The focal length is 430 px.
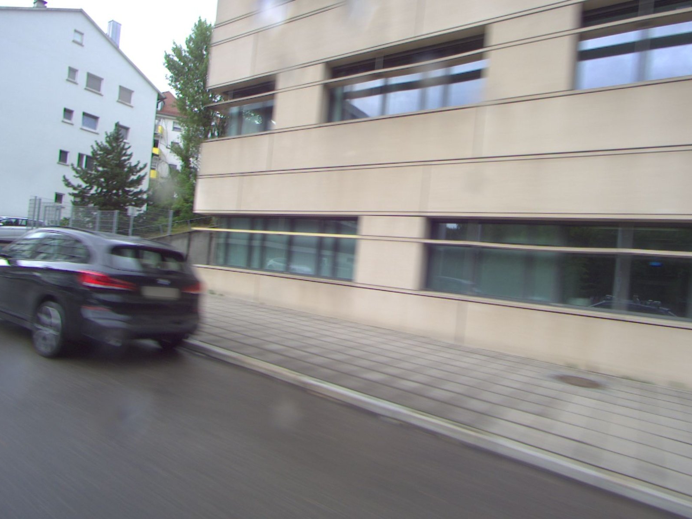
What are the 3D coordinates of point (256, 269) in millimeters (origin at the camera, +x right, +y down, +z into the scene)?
(-2961, 330, 14371)

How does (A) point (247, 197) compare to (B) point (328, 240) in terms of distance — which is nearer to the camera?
(B) point (328, 240)

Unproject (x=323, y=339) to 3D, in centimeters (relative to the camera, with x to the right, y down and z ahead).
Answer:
(-46, 159, 883)

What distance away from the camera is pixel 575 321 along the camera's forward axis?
26.1 ft

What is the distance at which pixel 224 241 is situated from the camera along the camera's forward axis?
15.3 m

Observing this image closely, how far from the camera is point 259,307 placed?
1296 cm

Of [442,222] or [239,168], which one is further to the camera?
[239,168]

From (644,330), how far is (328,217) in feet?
25.3

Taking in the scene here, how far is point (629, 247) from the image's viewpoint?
802cm

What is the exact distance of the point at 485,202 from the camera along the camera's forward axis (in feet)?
30.1

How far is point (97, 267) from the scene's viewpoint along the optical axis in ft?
17.7

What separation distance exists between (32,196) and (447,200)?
1186 inches

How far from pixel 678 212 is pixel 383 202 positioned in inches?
240

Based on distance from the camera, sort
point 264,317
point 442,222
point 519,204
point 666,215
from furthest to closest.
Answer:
point 264,317 > point 442,222 > point 519,204 > point 666,215

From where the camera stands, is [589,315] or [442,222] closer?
[589,315]

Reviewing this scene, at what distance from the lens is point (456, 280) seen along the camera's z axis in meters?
10.0

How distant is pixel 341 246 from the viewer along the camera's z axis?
12325mm

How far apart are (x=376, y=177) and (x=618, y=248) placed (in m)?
5.71

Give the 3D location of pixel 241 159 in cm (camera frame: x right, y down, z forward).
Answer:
(-338, -310, 1414)

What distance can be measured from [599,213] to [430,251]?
3.85 metres

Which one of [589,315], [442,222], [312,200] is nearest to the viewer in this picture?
[589,315]

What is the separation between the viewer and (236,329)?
9.01 meters

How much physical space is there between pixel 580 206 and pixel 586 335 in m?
2.39
